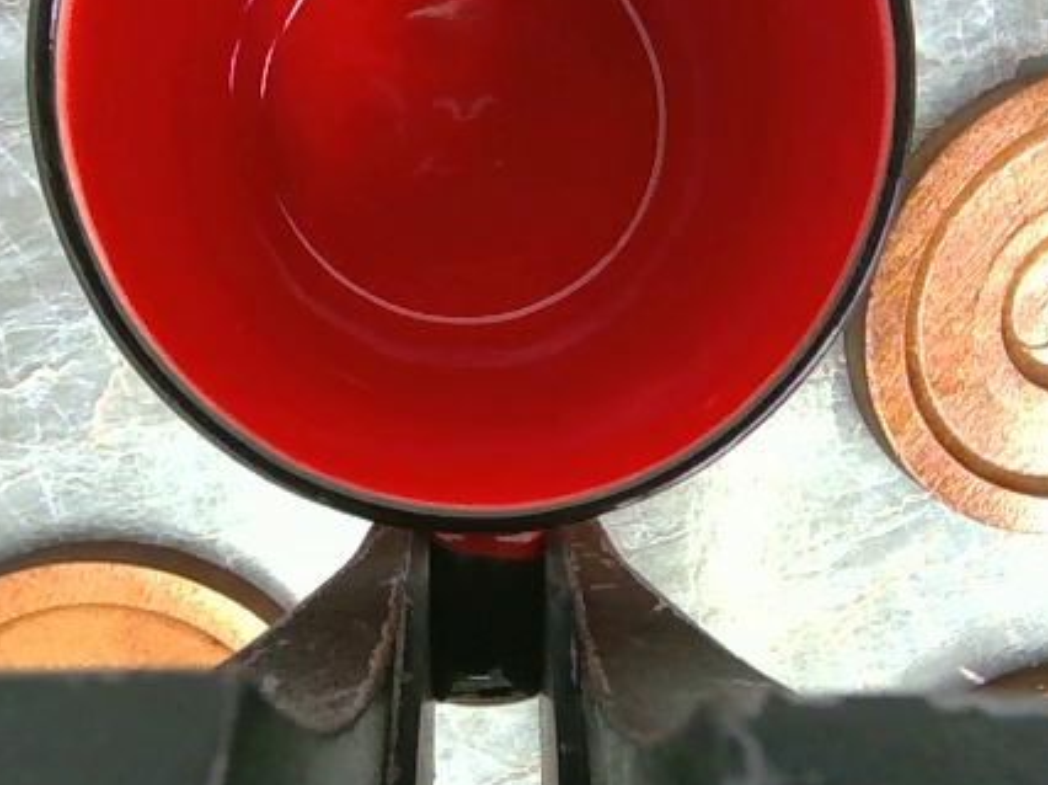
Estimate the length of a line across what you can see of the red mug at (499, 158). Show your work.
True size ~ 9.0 cm
Edge pixels: (38, 158), (901, 158)
Size in the image = 901 - 38 = 863 px
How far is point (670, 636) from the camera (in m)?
0.09
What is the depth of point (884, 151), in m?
0.10
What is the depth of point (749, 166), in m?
0.13
